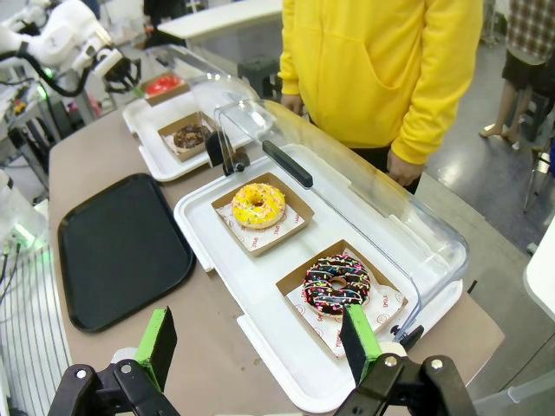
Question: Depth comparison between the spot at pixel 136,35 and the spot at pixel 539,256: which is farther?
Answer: spot at pixel 136,35

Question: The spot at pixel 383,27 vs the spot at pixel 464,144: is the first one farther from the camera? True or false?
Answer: false

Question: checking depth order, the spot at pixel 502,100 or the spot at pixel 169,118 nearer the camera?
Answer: spot at pixel 169,118

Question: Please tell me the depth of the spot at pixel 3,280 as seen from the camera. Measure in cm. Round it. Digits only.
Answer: 76

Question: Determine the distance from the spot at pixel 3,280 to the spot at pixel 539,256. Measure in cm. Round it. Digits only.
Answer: 143

